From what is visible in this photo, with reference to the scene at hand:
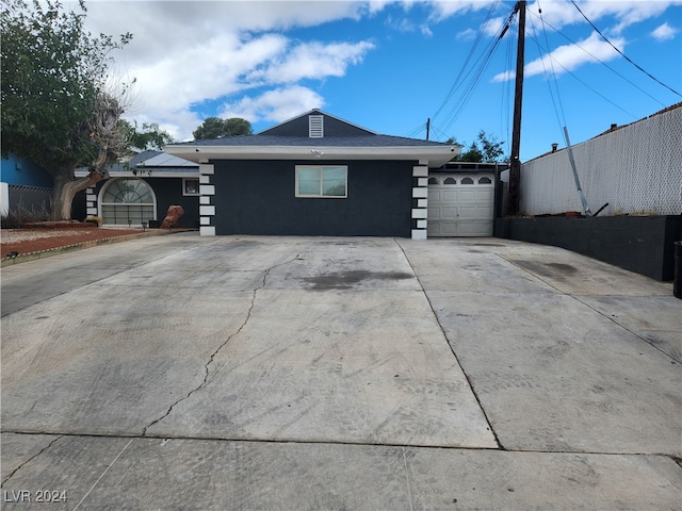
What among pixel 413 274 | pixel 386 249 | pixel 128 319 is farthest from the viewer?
pixel 386 249

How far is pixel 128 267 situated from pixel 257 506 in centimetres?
680

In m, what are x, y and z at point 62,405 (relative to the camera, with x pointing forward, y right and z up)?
(3.25, -2.13, -1.14)

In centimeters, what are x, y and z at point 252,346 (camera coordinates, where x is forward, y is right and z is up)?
(435, -91, -93)

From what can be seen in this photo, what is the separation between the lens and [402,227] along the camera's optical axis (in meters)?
13.9

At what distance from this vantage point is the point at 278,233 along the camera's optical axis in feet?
46.0

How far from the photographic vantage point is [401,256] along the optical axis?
9555mm

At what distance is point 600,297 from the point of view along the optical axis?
6180 millimetres

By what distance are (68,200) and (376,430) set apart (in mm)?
18330

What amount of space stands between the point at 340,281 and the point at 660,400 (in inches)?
178

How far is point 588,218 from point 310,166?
811 centimetres

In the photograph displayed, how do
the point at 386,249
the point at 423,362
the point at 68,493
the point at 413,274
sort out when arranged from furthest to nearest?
1. the point at 386,249
2. the point at 413,274
3. the point at 423,362
4. the point at 68,493

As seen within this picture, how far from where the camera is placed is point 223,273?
761 cm

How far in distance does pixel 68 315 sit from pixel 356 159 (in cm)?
1000

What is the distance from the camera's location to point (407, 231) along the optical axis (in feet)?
45.7

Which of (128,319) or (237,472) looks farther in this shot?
(128,319)

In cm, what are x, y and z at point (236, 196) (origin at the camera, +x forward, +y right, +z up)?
(1395, -344, 194)

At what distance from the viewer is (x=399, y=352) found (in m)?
4.23

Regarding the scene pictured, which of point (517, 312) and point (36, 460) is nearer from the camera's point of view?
point (36, 460)

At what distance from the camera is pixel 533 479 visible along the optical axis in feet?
8.10

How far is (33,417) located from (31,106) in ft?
47.5

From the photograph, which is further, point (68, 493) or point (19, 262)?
point (19, 262)

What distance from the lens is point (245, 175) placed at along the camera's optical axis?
1392 cm
